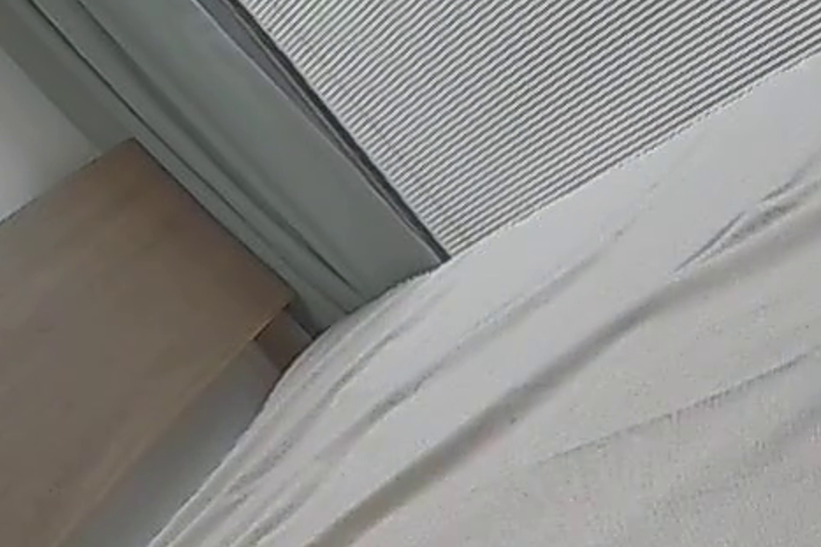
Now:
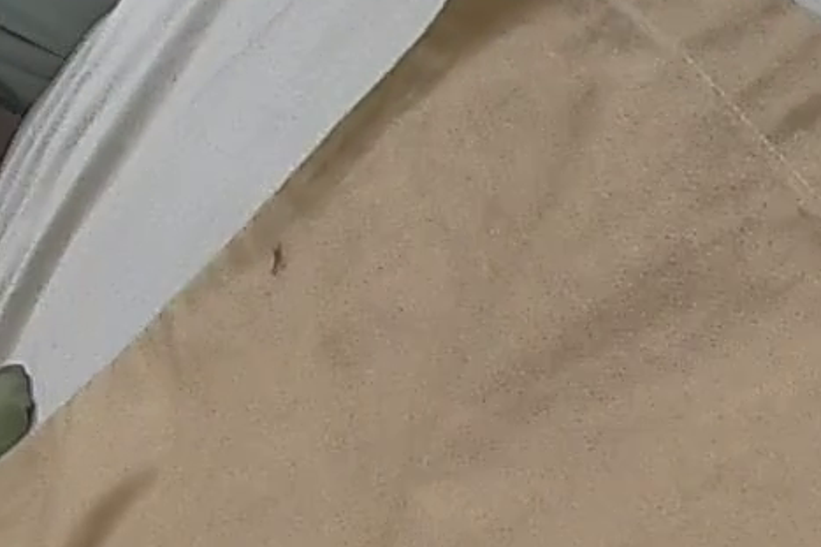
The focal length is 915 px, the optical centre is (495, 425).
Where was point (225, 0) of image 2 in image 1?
[573, 369]
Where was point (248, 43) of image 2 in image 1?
[600, 435]
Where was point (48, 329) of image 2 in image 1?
out of view
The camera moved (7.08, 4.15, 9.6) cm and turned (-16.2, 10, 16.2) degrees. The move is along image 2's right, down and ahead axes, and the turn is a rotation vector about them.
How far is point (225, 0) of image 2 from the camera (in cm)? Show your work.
Same point in image 1: (573, 369)
Lens distortion: too large to triangulate
Depth ≈ 51.6 cm
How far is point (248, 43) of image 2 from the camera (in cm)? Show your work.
Same point in image 1: (600, 435)
Lens distortion: too large to triangulate
Depth ≈ 43.2 cm
